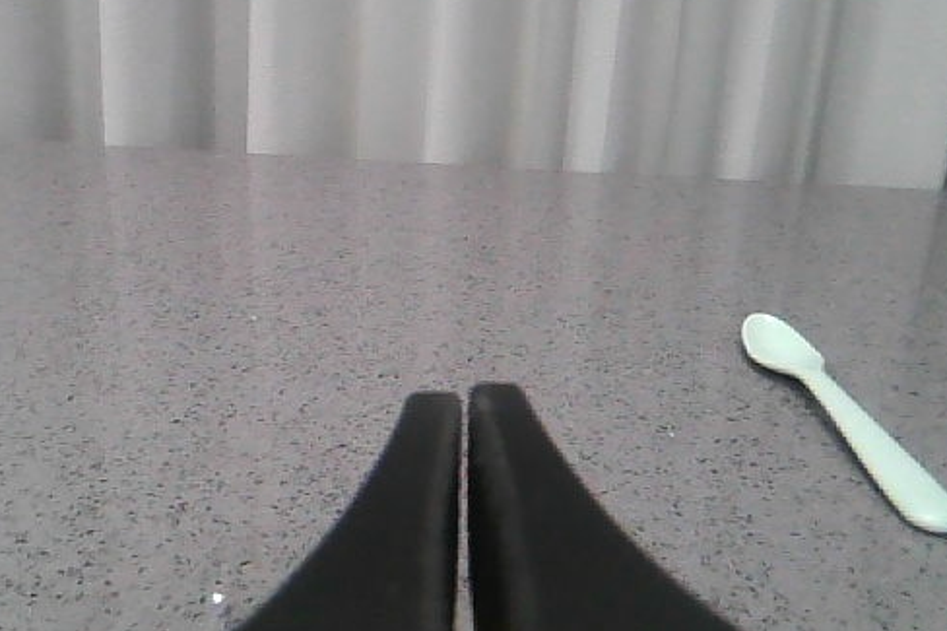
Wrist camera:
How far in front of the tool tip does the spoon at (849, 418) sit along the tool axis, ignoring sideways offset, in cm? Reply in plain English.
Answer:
Counting only the direction the gripper points, the spoon at (849, 418) is ahead of the jaw tips by 23 centimetres.
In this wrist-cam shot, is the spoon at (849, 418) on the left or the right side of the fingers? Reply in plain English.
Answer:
In the photo, the spoon at (849, 418) is found to the right of the gripper.
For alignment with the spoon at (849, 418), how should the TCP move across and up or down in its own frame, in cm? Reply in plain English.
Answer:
To center the spoon at (849, 418) on the tool axis, the gripper moves 16 centimetres right and 15 centimetres down.
